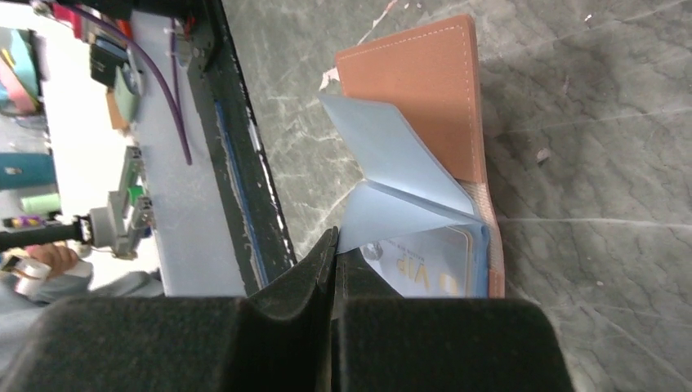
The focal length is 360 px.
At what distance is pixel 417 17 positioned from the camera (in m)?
0.190

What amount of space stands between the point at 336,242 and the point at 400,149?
0.052 m

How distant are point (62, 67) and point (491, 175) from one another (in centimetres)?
319.4

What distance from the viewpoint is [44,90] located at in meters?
2.378

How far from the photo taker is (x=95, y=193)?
7.565 ft

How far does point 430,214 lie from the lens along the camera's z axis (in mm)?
149

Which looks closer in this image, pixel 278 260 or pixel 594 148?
pixel 594 148

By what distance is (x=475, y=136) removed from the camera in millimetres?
128

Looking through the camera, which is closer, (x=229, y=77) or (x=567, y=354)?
(x=567, y=354)

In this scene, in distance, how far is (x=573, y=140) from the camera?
0.140m

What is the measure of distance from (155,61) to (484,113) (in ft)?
2.003

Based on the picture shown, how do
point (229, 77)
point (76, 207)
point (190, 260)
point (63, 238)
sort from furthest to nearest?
point (76, 207) > point (63, 238) > point (190, 260) > point (229, 77)

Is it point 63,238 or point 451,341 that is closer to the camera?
point 451,341

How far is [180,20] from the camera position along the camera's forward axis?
427mm

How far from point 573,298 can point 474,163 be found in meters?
0.075

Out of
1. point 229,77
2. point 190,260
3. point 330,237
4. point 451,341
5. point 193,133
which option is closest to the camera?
point 451,341

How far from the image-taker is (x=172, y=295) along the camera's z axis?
69.7 centimetres

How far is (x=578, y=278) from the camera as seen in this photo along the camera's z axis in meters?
0.144

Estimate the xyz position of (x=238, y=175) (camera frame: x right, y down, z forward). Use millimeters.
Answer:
(-117, -22, 391)

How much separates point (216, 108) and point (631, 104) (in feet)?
1.281

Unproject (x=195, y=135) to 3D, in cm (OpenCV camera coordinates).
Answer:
(-20.4, -8.3, 48.3)

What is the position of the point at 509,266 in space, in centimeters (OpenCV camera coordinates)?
(7.8, 3.3, 16.6)

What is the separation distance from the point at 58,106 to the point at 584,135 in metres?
3.075
